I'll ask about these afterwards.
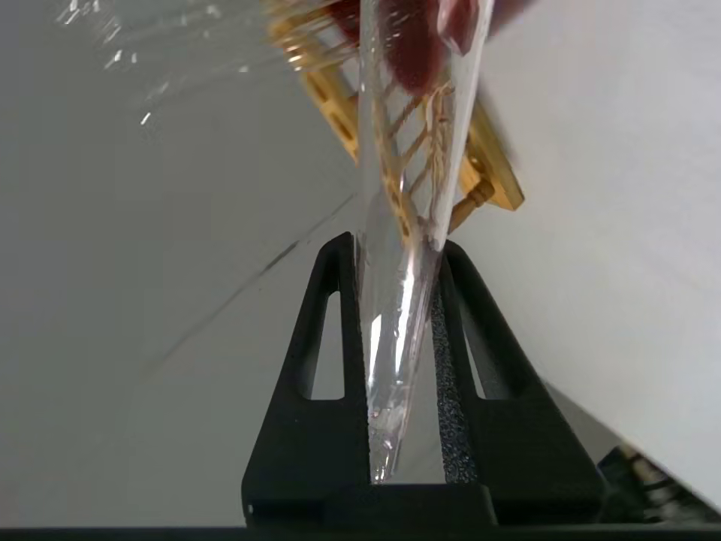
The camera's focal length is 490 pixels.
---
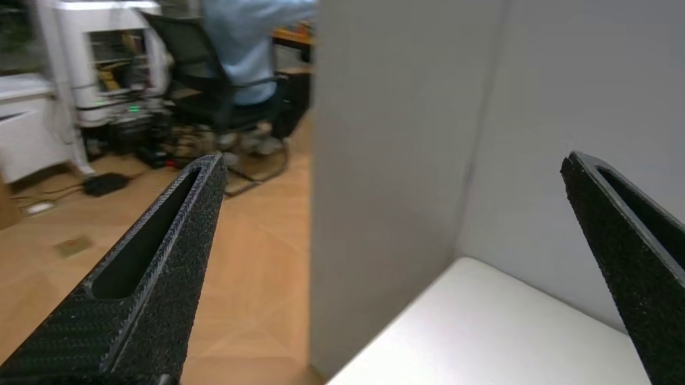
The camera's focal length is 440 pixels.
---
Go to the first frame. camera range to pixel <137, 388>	54.8 cm.
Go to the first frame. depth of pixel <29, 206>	44.5 cm.
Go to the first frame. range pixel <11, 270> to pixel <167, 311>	15.2 cm.
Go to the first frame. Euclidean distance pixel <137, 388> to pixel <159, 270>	14.4 cm.
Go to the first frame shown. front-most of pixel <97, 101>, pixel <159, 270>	Pixel <97, 101>.
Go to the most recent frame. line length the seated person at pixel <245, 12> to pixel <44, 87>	136.3 cm.
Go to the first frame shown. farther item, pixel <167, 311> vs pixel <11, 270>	Pixel <167, 311>.
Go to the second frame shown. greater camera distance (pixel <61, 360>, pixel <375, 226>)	Pixel <375, 226>.
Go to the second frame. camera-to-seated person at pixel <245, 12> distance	212.6 cm.
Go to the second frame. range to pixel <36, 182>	266.8 cm.
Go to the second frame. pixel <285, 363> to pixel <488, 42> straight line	135.0 cm.
